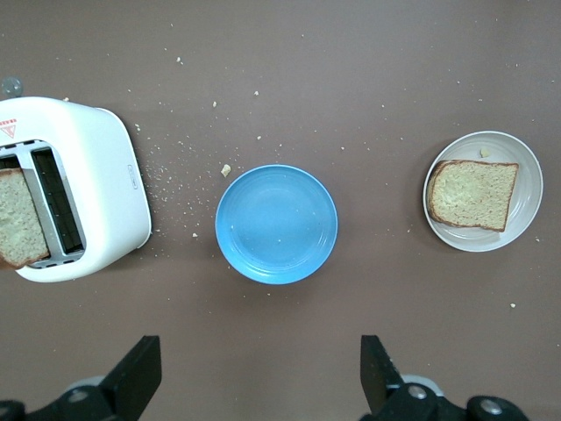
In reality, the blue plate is 8 inches wide.
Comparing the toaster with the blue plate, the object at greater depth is the blue plate.
